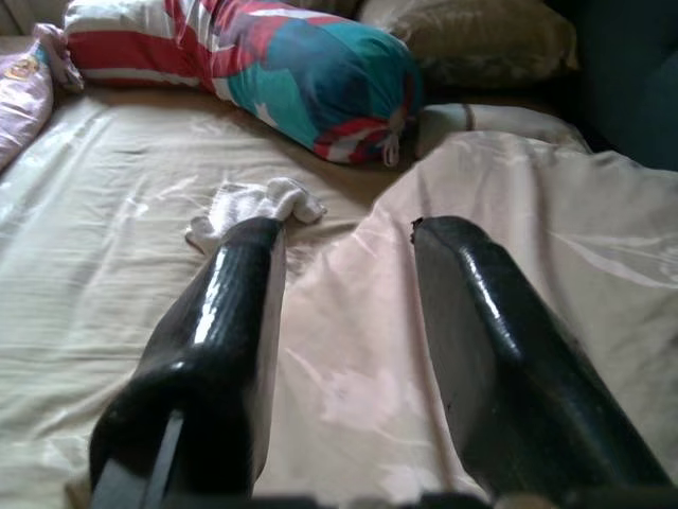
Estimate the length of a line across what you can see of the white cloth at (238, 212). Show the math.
Real size: about 17.6 cm
Edge pixels: (189, 228), (307, 191)
Size in pixels = sqrt((307 - 189)^2 + (228 - 191)^2) = 124 px
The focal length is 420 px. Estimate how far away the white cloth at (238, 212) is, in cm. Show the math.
Distance = focal length * real size / size in pixels = 420 * 17.6 / 124 = 59.6 cm
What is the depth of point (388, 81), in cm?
61.1
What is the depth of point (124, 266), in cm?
57.8
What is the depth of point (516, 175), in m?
0.493
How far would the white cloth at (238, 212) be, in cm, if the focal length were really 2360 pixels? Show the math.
Distance = focal length * real size / size in pixels = 2360 * 17.6 / 124 = 335.0 cm
